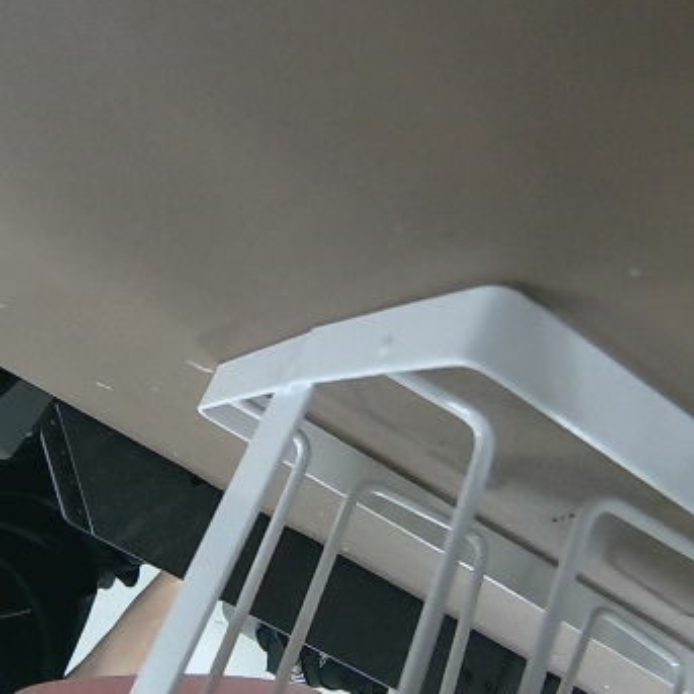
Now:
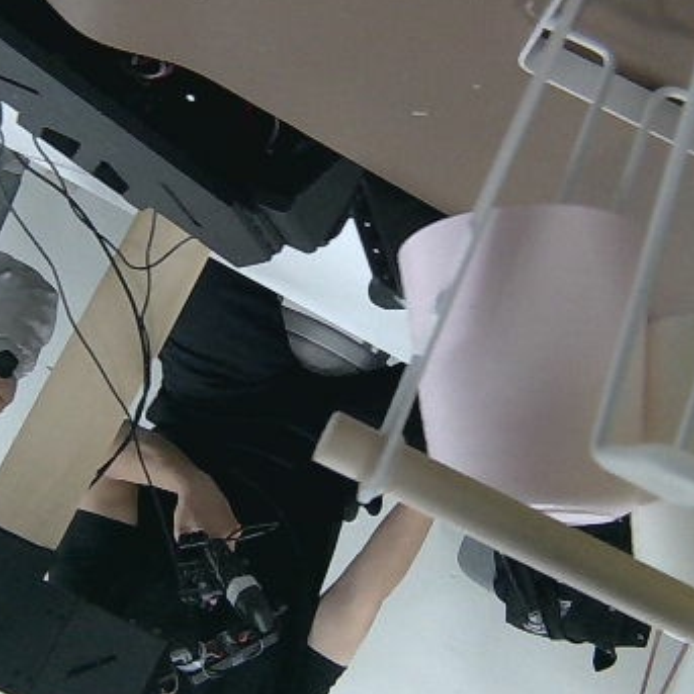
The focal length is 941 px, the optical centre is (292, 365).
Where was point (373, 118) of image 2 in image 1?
[52, 375]
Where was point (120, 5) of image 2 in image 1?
out of view
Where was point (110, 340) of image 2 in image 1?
out of view
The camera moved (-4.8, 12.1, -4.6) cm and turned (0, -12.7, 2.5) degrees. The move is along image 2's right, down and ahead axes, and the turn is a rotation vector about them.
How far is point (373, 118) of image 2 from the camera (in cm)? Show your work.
Match in image 1: (52, 375)
Lens distortion: small
Corrected for the turn = (52, 375) rotated by (0, 12.7, -2.5) degrees = (266, 380)
Shift in y = 380 − 118 = 262 px
Pixels from centre = 380 − 365 = 15 px
Depth = (focal length × move down − pixels from centre × move ahead) ÷ shift = (941 × 12.1 − 15 × (-4.6)) ÷ 262 = (11386.1 − (-69)) ÷ 262 = 11455.1 ÷ 262 = 43.7 cm
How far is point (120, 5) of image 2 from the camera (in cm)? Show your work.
Match in image 1: out of view, so can't triangulate
Depth ≈ 43.2 cm
